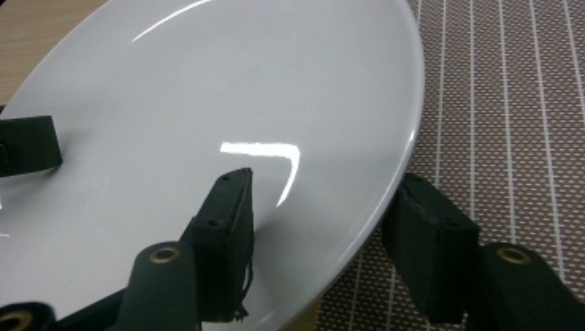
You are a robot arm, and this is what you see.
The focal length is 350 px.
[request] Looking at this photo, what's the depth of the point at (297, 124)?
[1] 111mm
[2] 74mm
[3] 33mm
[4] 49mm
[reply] 1
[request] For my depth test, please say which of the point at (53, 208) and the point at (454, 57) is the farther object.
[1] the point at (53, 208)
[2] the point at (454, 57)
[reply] 2
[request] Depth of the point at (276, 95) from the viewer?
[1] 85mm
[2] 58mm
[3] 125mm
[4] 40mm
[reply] 3
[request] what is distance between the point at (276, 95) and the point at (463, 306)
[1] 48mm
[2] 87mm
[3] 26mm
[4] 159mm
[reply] 2
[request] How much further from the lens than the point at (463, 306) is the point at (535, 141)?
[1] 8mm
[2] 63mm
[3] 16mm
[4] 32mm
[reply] 2
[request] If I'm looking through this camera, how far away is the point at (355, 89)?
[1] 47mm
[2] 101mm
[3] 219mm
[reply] 2
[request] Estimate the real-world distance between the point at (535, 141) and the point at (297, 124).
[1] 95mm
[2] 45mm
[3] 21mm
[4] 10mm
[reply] 1
